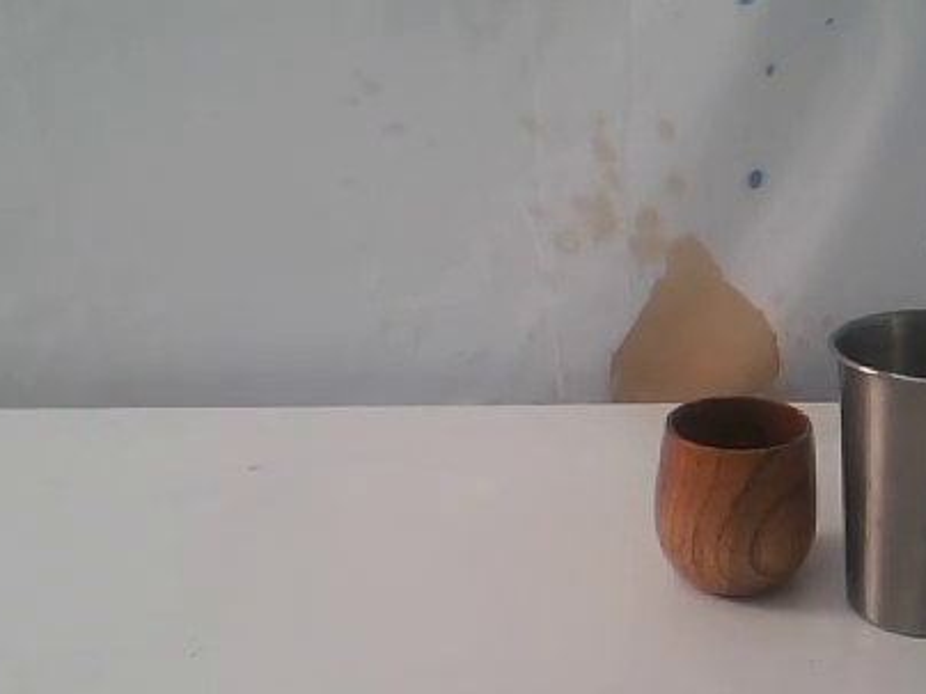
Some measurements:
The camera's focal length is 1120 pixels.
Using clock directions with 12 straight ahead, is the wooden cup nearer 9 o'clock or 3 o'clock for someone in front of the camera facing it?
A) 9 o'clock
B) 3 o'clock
A
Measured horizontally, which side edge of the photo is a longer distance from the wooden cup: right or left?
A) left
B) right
A
